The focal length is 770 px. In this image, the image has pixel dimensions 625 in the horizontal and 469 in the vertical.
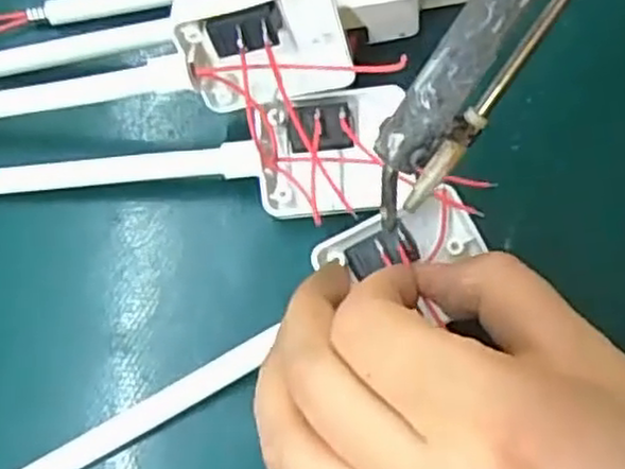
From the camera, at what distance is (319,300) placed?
0.20 metres

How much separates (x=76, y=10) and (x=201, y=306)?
0.369 ft

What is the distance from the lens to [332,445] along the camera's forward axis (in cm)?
17.4

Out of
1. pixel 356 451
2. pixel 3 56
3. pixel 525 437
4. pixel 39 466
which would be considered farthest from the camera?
pixel 3 56

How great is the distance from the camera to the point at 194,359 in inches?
9.21

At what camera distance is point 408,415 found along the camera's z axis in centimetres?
16.1

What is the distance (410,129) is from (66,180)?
11.8 centimetres

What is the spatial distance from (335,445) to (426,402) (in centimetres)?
2.7

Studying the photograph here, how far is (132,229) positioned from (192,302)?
1.21 inches

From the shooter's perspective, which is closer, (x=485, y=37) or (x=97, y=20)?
(x=485, y=37)

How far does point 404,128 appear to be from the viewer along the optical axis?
183mm

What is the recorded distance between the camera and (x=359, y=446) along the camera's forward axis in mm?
169

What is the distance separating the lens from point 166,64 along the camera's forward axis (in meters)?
0.23

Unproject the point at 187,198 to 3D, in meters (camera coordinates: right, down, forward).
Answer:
(-0.040, -0.011, 0.248)

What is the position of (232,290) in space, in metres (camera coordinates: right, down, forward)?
(-0.025, 0.017, 0.242)

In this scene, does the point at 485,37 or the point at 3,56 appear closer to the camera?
the point at 485,37

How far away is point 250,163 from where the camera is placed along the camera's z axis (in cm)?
24.0

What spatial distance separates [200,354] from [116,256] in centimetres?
4.2

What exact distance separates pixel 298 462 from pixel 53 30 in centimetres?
17.4

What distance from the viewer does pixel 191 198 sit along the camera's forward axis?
0.25 m

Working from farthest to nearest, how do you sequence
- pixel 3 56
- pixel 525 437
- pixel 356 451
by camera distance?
pixel 3 56, pixel 356 451, pixel 525 437

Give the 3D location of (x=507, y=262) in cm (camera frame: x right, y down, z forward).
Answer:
(5.0, 0.7, 19.7)

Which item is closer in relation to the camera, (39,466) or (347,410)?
(347,410)
